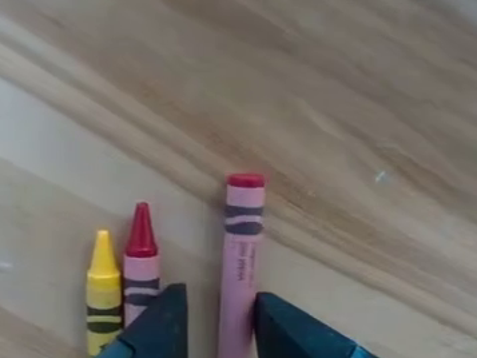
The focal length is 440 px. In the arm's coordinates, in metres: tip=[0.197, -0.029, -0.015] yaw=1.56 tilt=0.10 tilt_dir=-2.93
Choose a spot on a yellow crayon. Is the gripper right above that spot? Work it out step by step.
Yellow crayon: pixel (103, 293)
Going straight down, the gripper lands at: (230, 307)
Error right in the picture ≈ -0.031 m
Error up in the picture ≈ 0.007 m
Picture right, in the arm's axes = (cos(yaw), sin(yaw)) = (cos(1.56), sin(1.56)) = (0.011, 1.000)
Picture up, in the arm's axes = (-sin(yaw), cos(yaw)) = (-1.000, 0.011)
Move = error right × picture right + error up × picture up = -0.031 × (0.011, 1.000) + 0.007 × (-1.000, 0.011) = (-0.007, -0.031) m
Goal = tip + move = (0.197, -0.029) + (-0.007, -0.031) = (0.190, -0.060) m
Length of the move = √((-0.007)² + (-0.031)²) = 0.032 m
Lined up (within 0.02 m)? 0.032 ≥ 0.02, so no
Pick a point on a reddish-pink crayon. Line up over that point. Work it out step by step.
Reddish-pink crayon: pixel (245, 246)
Going straight down, the gripper lands at: (230, 307)
Error right in the picture ≈ 0.003 m
Error up in the picture ≈ 0.017 m
Picture right, in the arm's axes = (cos(yaw), sin(yaw)) = (cos(1.56), sin(1.56)) = (0.011, 1.000)
Picture up, in the arm's axes = (-sin(yaw), cos(yaw)) = (-1.000, 0.011)
Move = error right × picture right + error up × picture up = 0.003 × (0.011, 1.000) + 0.017 × (-1.000, 0.011) = (-0.017, 0.003) m
Goal = tip + move = (0.197, -0.029) + (-0.017, 0.003) = (0.180, -0.026) m
Length of the move = √((-0.017)² + 0.003²) = 0.017 m
Lined up already (within 0.02 m)? 0.017 < 0.02, so yes
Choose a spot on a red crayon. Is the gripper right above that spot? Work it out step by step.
Red crayon: pixel (139, 261)
Going straight down, the gripper lands at: (230, 307)
Error right in the picture ≈ -0.022 m
Error up in the picture ≈ 0.014 m
Picture right, in the arm's axes = (cos(yaw), sin(yaw)) = (cos(1.56), sin(1.56)) = (0.011, 1.000)
Picture up, in the arm's axes = (-sin(yaw), cos(yaw)) = (-1.000, 0.011)
Move = error right × picture right + error up × picture up = -0.022 × (0.011, 1.000) + 0.014 × (-1.000, 0.011) = (-0.014, -0.022) m
Goal = tip + move = (0.197, -0.029) + (-0.014, -0.022) = (0.183, -0.051) m
Length of the move = √((-0.014)² + (-0.022)²) = 0.026 m
Lined up (within 0.02 m)? 0.026 ≥ 0.02, so no
